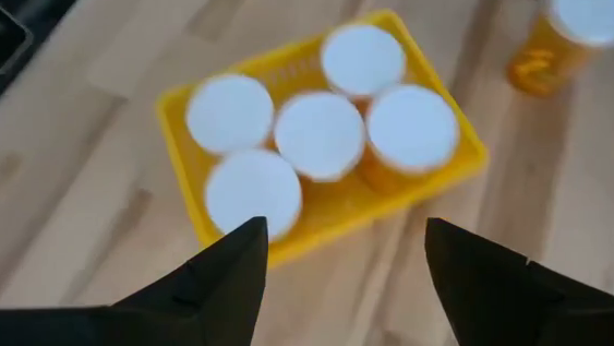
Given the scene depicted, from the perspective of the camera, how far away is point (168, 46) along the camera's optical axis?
0.284 meters

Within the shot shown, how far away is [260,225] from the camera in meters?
0.100

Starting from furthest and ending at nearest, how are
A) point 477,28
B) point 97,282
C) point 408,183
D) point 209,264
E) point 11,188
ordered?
point 477,28, point 11,188, point 97,282, point 408,183, point 209,264

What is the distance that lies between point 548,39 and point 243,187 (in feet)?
0.667

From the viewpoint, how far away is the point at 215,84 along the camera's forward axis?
0.190m

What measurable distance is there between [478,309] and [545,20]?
0.675 ft

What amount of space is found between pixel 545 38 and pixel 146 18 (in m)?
0.295

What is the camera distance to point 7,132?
10.48 inches

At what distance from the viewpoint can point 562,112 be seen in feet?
0.808

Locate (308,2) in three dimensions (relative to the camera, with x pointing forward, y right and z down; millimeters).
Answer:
(291, 1, -140)

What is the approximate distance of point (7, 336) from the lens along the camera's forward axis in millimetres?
37

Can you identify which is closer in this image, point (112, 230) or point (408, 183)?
point (408, 183)

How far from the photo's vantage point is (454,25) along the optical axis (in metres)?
0.276

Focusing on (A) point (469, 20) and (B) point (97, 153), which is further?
(A) point (469, 20)

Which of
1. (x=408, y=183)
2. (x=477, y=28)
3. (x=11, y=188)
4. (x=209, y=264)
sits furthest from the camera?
(x=477, y=28)

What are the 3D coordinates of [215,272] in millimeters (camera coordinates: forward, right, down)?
(72, -18, 20)

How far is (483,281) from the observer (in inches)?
2.92

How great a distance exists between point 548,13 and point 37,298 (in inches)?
14.02

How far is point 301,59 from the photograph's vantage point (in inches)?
8.45

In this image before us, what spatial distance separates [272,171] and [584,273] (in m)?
0.201

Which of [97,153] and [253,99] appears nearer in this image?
[253,99]

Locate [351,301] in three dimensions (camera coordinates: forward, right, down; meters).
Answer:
(0.214, 0.027, 0.078)

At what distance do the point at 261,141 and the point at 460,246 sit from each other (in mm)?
117
